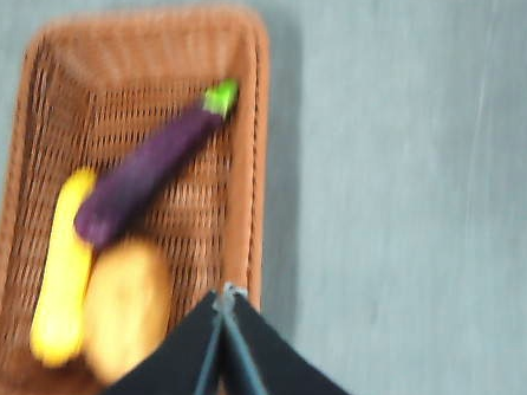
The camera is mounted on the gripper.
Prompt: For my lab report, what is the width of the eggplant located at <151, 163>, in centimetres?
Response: 3.4 cm

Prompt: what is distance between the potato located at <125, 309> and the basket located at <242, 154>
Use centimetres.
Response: 13.7 cm

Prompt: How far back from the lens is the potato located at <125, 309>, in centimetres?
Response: 35.4 cm

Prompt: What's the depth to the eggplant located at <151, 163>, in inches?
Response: 15.1 in

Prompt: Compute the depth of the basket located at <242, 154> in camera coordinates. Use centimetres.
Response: 39.0 cm

